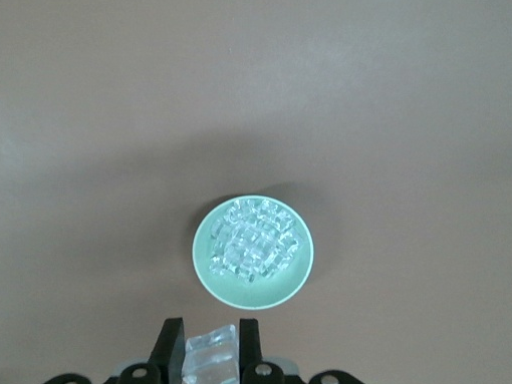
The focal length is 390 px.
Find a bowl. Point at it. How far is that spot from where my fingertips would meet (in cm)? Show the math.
Where the fingertips would meet: pixel (210, 339), depth: about 16.4 cm
Bowl: pixel (252, 251), depth: about 45.6 cm
Ahead = object depth - fingertip depth = 45.6 - 16.4 = 29.2 cm
Right of the fingertips: about 3.0 cm
Down from the fingertips: about 0.2 cm
Straight-line distance = sqrt(ahead^2 + right^2 + down^2) = sqrt(29.2^2 + 3.0^2 + 0.2^2) = 29.4 cm
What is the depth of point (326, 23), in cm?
42.3
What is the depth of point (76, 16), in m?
0.43
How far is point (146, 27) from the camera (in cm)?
43.1
